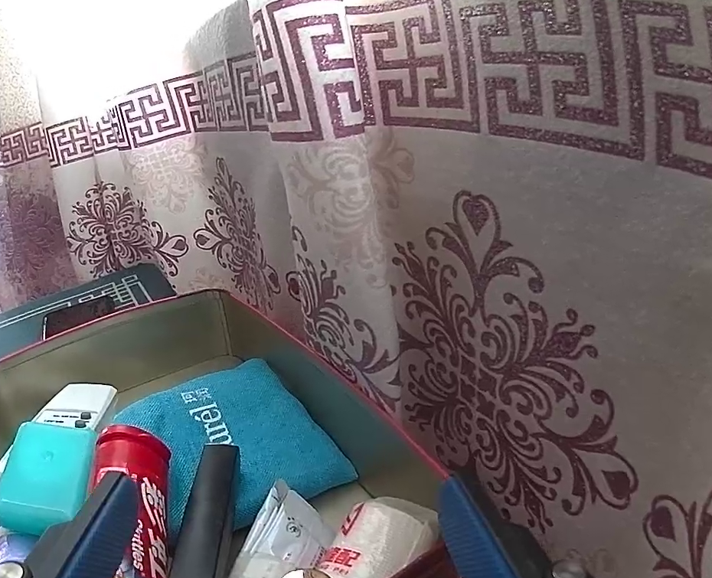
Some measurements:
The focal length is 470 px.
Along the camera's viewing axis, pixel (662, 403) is 10.8 cm out.
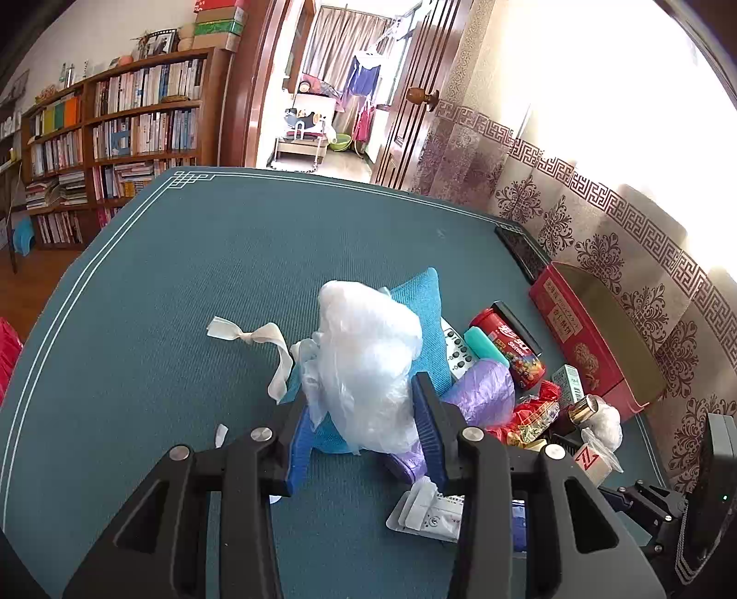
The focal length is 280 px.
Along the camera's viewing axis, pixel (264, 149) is 244.5 cm out.
